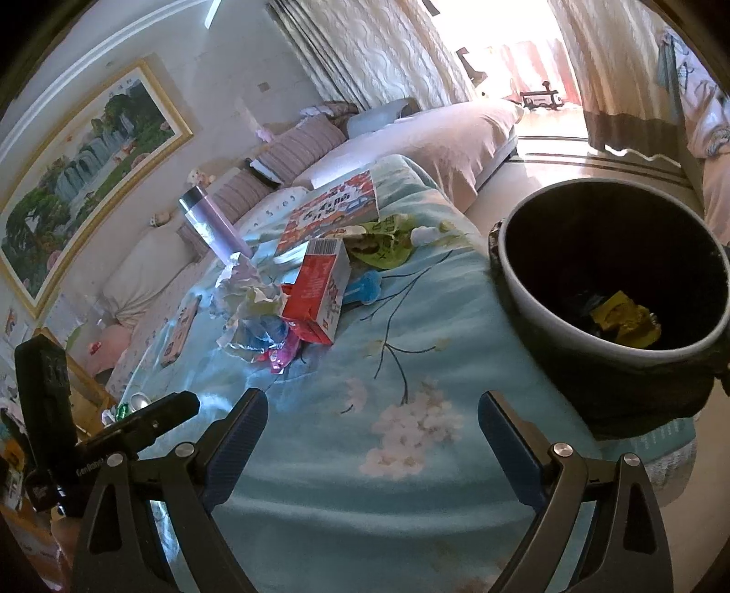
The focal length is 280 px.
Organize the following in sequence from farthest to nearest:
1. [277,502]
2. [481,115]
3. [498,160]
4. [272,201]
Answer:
[272,201]
[498,160]
[481,115]
[277,502]

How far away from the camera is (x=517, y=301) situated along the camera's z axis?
154mm

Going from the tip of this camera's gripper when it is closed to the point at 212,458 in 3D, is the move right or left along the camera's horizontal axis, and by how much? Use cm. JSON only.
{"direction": "left", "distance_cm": 4.7}

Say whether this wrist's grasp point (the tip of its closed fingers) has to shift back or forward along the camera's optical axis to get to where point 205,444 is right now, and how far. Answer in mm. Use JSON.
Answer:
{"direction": "back", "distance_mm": 60}

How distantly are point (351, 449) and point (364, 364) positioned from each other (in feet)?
0.219

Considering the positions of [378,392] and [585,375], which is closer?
[585,375]

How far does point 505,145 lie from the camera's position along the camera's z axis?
121.9 centimetres

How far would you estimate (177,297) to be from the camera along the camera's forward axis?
1.313 meters

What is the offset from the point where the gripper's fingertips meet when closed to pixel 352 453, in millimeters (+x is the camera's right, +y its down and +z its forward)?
(-13, 51, 31)

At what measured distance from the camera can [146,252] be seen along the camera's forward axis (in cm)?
151.5

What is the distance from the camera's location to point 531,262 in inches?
8.39

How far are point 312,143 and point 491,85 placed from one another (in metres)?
2.164

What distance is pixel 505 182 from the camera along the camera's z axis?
1200 millimetres

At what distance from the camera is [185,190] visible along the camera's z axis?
1690 mm

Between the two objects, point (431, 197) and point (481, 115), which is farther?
point (481, 115)

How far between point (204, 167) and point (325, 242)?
226.1 centimetres

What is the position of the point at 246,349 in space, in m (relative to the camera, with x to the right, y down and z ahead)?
(-0.102, 0.029, 0.214)

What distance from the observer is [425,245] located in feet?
0.864

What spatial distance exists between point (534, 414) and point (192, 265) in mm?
2003

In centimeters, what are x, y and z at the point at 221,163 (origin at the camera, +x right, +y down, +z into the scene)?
(-121.2, -122.3, 181.6)

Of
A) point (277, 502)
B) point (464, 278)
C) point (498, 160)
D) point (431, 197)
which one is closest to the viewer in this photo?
point (277, 502)

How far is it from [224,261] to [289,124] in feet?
7.473

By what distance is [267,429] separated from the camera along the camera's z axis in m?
0.208

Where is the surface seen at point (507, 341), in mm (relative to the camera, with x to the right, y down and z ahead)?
(83, 17, 157)

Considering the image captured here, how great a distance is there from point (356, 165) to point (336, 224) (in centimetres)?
108.8

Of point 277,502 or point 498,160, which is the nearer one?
point 277,502

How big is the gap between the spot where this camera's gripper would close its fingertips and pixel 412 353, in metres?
0.070
